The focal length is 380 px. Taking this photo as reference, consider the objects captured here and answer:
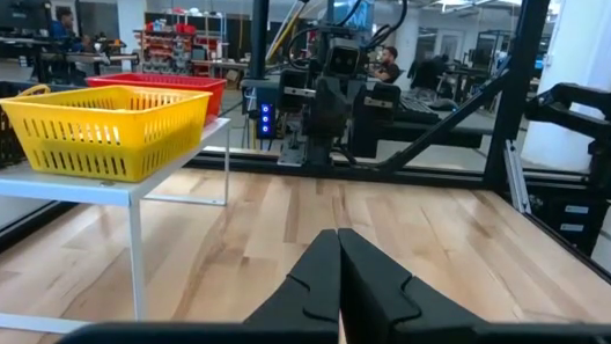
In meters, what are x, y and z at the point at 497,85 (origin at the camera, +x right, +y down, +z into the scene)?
(0.358, -0.162, 0.701)

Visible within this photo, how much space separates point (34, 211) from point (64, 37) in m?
3.897

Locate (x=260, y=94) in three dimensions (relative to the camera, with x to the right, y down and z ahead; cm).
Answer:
(-13.6, -23.7, 115.1)

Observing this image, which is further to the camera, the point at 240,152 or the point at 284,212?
the point at 240,152

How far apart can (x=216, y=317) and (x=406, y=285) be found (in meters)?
0.319

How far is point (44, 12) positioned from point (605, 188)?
14.333 ft

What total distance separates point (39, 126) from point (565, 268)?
0.597 m

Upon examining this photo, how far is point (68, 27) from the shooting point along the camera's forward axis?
3592 millimetres

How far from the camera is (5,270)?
0.394 metres

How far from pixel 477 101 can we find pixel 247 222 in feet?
1.611

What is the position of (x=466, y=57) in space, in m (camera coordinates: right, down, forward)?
(1.438, -1.020, 3.345)

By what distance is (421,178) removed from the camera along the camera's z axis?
763 millimetres

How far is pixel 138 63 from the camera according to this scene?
3.579m

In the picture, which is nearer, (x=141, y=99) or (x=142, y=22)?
(x=141, y=99)

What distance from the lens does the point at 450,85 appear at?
329.2 centimetres

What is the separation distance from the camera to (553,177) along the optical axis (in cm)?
78.7

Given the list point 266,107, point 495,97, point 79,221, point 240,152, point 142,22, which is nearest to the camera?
point 79,221

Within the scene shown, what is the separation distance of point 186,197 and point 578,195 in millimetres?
752

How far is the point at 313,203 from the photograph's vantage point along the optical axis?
0.638 meters

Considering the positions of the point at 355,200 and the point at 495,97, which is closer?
the point at 355,200

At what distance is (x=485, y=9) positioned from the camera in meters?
3.211

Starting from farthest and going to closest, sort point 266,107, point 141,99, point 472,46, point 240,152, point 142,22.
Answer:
1. point 142,22
2. point 472,46
3. point 266,107
4. point 240,152
5. point 141,99

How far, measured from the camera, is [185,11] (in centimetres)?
351.2
